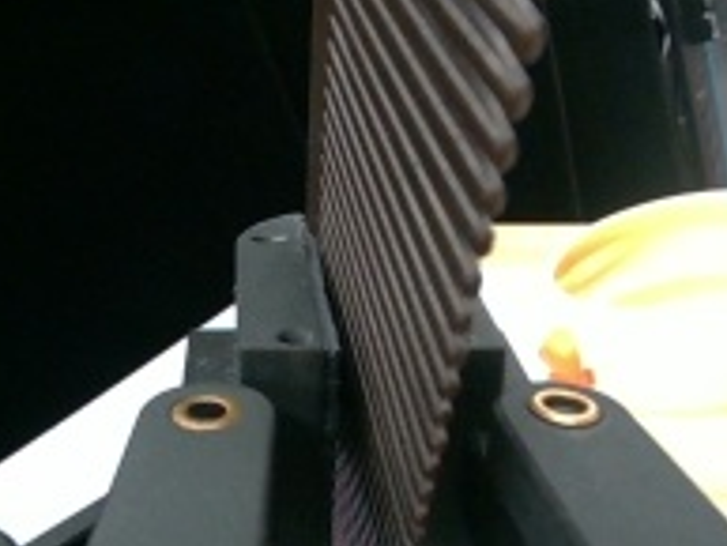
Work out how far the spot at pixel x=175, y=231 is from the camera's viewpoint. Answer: 135.7 cm
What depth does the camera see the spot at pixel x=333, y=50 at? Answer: 9.7 cm
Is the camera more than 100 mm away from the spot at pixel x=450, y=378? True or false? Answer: false
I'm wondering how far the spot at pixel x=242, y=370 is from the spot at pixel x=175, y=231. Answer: 130.8 cm
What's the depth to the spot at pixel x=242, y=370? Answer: 8.7 cm
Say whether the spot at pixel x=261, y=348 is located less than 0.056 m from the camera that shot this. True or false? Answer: false
